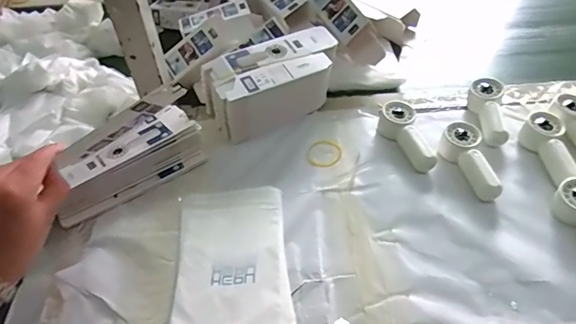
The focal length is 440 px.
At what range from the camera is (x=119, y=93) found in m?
0.66

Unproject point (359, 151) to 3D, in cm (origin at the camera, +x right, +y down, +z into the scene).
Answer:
(9.6, -1.4, 59.4)

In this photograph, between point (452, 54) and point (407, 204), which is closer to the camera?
point (407, 204)

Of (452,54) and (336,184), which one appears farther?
(452,54)

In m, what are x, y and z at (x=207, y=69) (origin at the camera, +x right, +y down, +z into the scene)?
(-0.112, -0.129, 0.609)

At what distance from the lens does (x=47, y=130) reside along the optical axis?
0.60 meters

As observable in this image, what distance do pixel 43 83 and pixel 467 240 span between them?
1.991ft

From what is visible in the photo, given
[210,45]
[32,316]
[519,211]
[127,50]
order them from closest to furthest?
[32,316]
[519,211]
[127,50]
[210,45]

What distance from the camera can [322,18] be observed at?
2.284 ft

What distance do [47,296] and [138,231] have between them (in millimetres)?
113

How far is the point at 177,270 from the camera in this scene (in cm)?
47.9

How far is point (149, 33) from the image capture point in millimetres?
588

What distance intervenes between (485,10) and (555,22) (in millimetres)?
132

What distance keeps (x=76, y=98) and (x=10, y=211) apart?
331 millimetres

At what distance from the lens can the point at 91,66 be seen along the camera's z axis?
0.74 meters

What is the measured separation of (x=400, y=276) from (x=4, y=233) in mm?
378

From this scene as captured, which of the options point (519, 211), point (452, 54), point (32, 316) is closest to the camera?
point (32, 316)

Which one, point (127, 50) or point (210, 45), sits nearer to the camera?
point (127, 50)

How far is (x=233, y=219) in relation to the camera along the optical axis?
528 millimetres

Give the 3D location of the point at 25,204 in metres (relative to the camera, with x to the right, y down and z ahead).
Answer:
(-0.224, 0.036, 0.375)

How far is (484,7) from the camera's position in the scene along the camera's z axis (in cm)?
90.5

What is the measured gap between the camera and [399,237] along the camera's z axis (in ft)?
1.64

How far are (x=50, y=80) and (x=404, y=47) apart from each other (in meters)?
0.59
